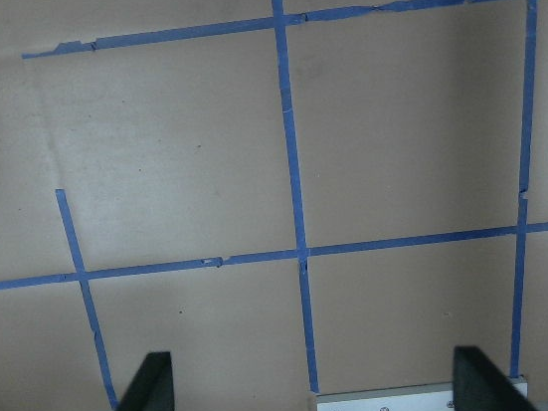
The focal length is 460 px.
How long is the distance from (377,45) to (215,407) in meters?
0.456

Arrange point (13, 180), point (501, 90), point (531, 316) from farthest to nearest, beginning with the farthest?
1. point (531, 316)
2. point (13, 180)
3. point (501, 90)

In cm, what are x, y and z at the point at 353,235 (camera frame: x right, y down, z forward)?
(8.6, 3.2, 50.0)

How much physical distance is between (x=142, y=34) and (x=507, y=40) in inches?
13.67

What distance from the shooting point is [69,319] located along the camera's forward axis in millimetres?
534

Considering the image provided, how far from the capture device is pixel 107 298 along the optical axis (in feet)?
1.722

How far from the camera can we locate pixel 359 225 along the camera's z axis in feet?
1.629

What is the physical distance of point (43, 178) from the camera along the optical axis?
18.90 inches

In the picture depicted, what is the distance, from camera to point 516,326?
53.6 centimetres

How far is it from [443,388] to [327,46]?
0.420m

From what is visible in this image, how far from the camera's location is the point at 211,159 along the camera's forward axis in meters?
0.473

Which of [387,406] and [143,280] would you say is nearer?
[143,280]

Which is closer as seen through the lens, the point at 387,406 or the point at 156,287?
the point at 156,287

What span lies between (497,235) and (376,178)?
14.9 centimetres

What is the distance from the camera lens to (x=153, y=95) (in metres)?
0.453

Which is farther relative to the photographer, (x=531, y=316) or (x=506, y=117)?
(x=531, y=316)

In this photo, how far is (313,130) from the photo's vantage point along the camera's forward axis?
1.521 feet

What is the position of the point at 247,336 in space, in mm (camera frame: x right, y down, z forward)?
(-31, 152, 541)

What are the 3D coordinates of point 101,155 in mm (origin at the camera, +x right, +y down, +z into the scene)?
(-176, -51, 472)

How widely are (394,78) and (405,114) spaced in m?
0.038

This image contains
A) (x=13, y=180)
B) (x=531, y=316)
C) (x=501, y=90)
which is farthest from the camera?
(x=531, y=316)

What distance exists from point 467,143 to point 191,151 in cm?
28.1

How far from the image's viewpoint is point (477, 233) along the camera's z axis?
1.638ft
